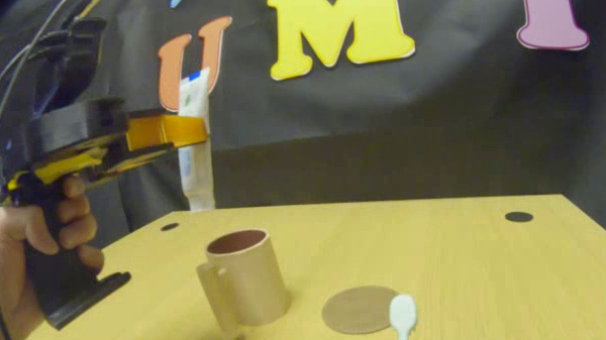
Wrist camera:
For the surface at (591,290) and the surface at (217,15), whose distance to the camera is larger?
surface at (217,15)
Can you tell me which is farther away, the surface at (545,87) or the surface at (354,333)?
surface at (545,87)
Give me the depth of the surface at (584,285). [centimeters]
25.1
How far is the surface at (354,333) from the surface at (430,250) (centimeters)?
22.1
For this image, is the surface at (196,249) less than 140 cm away from the camera? True or false?
True
Camera-to-surface at (430,250) range (centimeters)?
45.0
